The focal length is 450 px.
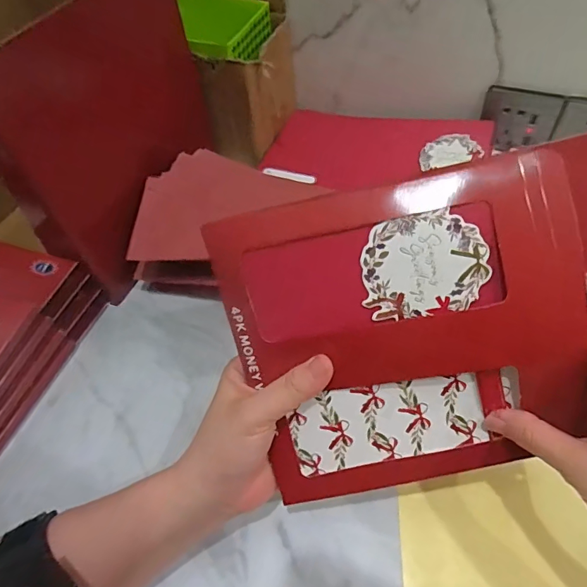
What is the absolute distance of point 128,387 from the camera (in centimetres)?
42.0

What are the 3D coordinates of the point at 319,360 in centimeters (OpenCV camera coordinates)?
(1.7, 4.0, 26.9)

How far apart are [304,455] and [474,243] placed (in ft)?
0.57

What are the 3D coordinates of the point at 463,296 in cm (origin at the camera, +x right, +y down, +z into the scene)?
(9.8, 0.2, 25.0)

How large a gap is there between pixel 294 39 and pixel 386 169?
192 mm

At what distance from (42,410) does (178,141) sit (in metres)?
0.30

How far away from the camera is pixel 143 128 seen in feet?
1.53

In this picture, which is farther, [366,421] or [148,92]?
[148,92]

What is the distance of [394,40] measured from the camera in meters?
0.52

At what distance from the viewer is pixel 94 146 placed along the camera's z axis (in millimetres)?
416

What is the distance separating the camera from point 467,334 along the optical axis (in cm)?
25.8

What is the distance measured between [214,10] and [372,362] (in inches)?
16.59

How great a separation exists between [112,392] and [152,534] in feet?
0.57

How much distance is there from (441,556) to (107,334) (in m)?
0.35

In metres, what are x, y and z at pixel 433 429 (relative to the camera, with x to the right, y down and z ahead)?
(0.093, 0.089, 0.287)

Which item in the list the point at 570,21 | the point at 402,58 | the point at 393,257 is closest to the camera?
the point at 393,257

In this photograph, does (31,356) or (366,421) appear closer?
(366,421)

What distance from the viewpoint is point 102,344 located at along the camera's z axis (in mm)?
450

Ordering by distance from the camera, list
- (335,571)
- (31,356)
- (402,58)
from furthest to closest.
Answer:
(402,58) > (31,356) > (335,571)

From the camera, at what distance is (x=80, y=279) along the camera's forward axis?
0.43 m

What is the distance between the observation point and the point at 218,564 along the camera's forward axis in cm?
33.0

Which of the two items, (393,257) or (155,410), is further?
(155,410)

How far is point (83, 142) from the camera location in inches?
15.78
